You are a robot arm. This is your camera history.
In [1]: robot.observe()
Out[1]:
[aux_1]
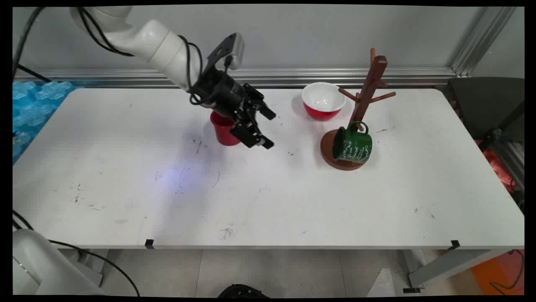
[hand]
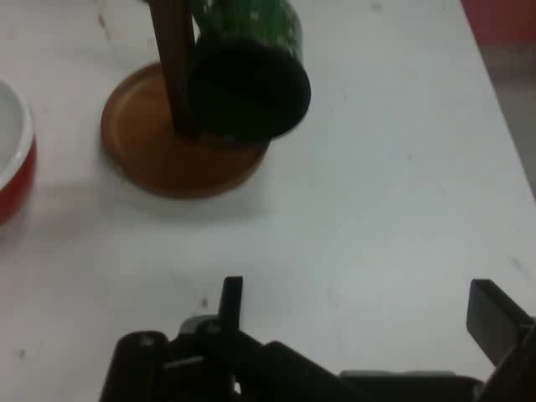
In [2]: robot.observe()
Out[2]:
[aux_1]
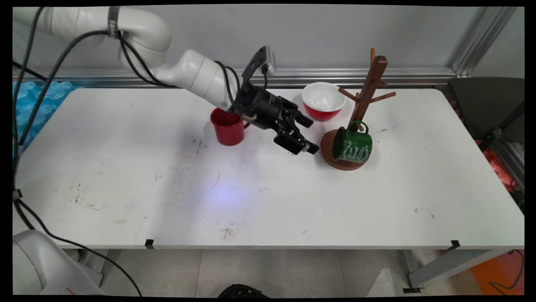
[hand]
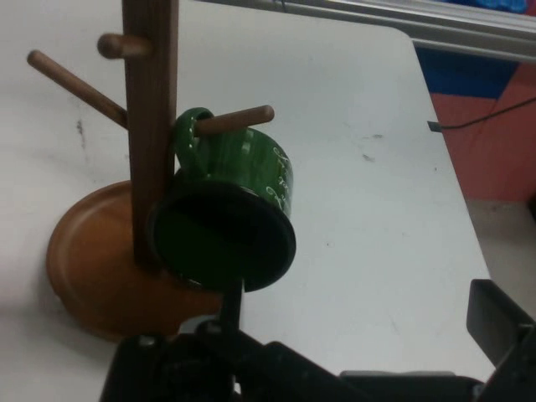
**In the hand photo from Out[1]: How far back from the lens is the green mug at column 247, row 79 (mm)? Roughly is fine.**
388

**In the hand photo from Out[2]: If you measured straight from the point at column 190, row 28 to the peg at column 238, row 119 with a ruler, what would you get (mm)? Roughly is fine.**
401

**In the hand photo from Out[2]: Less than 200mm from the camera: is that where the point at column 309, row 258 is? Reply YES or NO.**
NO

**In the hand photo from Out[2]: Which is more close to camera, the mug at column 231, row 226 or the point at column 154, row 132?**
point at column 154, row 132

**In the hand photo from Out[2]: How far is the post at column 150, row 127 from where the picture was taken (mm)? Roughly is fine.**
275

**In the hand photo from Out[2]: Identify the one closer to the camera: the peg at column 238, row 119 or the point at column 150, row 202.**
peg at column 238, row 119

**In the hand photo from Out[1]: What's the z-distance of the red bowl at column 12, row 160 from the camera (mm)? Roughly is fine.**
387

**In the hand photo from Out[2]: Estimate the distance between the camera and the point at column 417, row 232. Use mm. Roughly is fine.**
466

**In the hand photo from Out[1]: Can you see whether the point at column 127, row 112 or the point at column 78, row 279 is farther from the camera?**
point at column 127, row 112

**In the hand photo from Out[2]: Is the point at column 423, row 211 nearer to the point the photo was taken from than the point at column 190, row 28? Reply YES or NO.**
YES

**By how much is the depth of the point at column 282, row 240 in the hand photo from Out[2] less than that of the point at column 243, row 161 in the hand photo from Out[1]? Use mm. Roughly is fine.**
127

